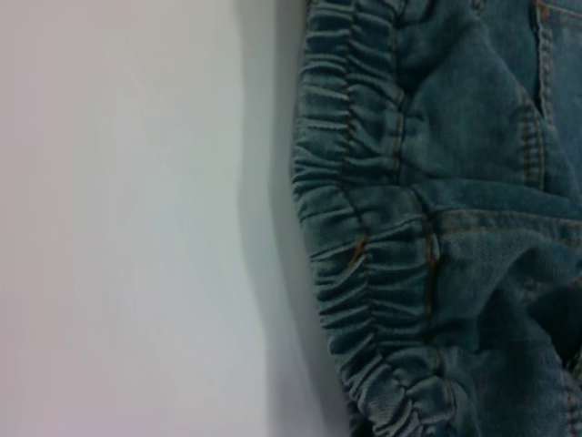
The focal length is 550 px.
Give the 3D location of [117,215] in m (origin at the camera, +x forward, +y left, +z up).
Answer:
(0.187, 0.056, 0.002)

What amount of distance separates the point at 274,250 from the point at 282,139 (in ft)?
0.15

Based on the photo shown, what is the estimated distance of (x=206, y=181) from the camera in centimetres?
20.3

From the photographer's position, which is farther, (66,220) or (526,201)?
(526,201)

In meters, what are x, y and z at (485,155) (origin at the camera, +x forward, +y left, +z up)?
(0.247, -0.089, 0.029)

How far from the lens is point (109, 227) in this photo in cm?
18.6

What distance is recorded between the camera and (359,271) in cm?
21.5

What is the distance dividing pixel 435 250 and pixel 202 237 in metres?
0.09

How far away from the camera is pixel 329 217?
8.48 inches

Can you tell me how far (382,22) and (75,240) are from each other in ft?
0.48

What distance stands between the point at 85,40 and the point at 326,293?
124 millimetres

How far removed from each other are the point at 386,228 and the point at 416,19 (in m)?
0.09

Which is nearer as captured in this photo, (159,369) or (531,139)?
(159,369)

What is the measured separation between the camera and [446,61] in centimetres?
23.8

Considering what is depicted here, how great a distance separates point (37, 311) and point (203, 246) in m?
0.06

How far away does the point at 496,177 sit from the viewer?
24.8 centimetres

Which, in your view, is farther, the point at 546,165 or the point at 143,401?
the point at 546,165

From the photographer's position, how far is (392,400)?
0.21 metres

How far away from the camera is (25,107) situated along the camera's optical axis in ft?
0.59

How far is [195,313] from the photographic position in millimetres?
193

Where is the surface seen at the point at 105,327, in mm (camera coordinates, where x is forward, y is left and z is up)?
(180, 58, -34)
